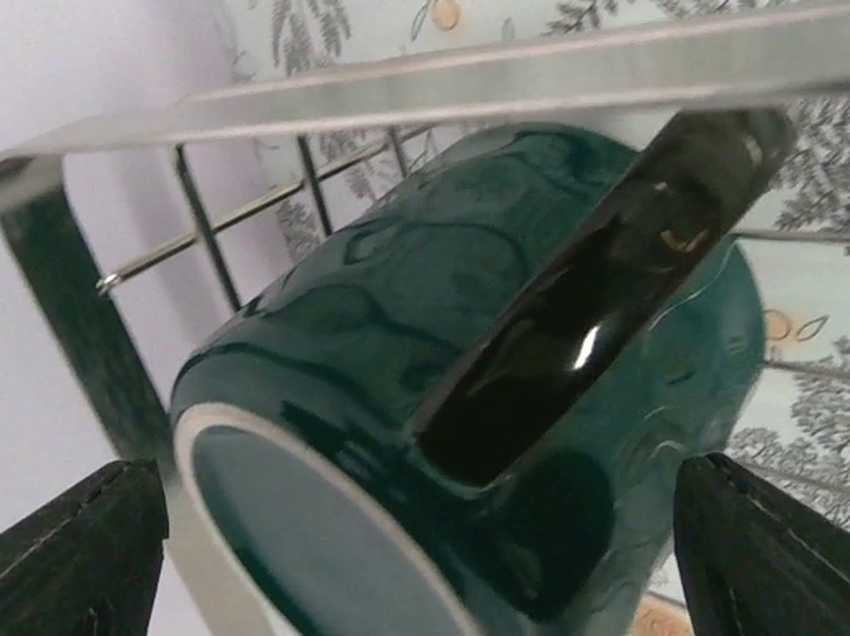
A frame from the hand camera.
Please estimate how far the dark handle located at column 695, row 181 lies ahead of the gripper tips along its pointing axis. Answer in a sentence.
Projected onto the approach axis, the distance from the fingertips to the dark handle located at column 695, row 181 comes to 1.8 cm.
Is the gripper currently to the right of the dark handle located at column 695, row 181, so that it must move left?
no
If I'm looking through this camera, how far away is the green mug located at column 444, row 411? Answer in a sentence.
The distance between the lens and the green mug located at column 444, row 411 is 8.8 cm.
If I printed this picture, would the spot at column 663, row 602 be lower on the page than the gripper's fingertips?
Yes.
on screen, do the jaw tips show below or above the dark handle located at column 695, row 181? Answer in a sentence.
The jaw tips appear below the dark handle located at column 695, row 181 in the image.
